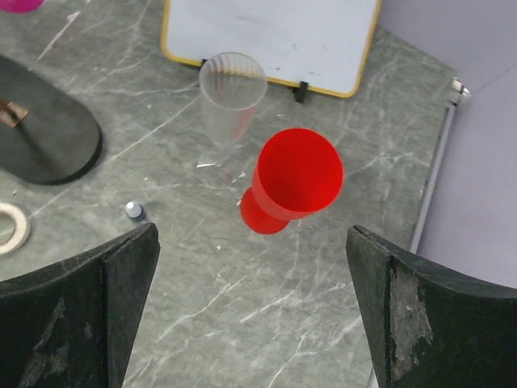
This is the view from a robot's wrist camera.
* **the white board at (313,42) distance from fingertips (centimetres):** 40
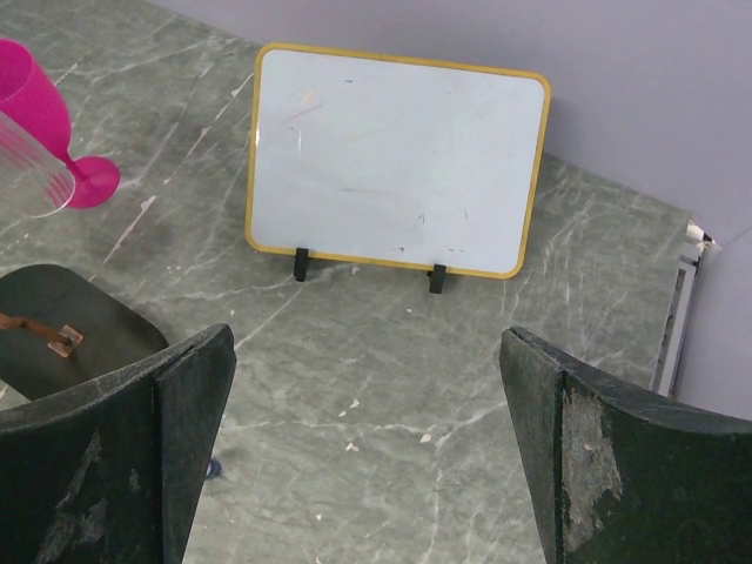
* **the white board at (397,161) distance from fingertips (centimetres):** 36
